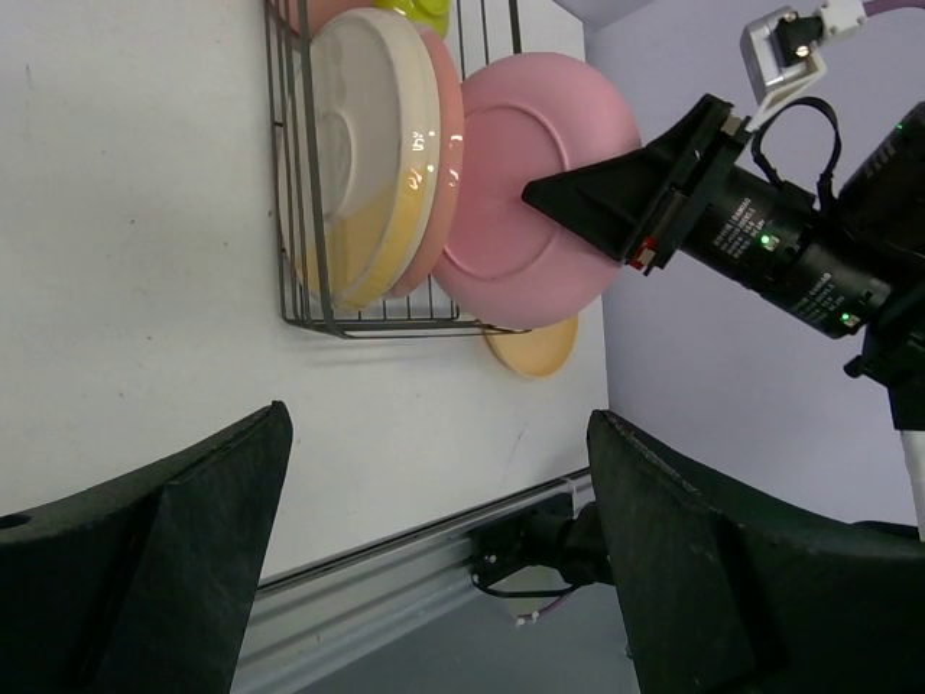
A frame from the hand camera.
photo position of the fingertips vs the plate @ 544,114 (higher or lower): lower
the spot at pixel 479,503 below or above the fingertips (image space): below
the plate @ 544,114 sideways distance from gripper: 0.057 m to the right
